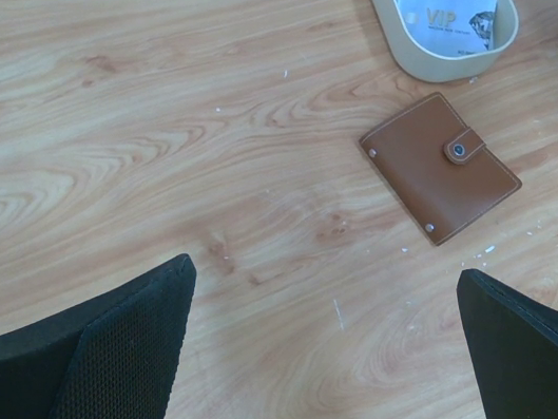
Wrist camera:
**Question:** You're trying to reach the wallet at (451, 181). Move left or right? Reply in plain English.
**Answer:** Going by the photo, right.

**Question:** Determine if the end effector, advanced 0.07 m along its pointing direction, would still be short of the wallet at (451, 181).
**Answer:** yes

